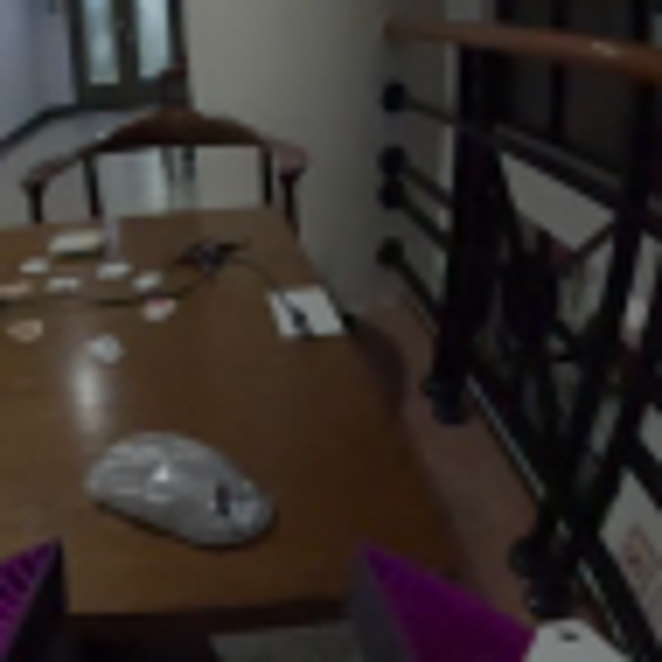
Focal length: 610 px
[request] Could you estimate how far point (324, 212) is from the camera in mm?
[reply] About 1837mm.
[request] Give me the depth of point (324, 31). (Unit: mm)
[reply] Depth: 1577mm.
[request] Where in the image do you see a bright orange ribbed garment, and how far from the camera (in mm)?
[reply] I can't tell, because I don't see any bright orange ribbed garment.
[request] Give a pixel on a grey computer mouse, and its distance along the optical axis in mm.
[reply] (177, 484), 360mm
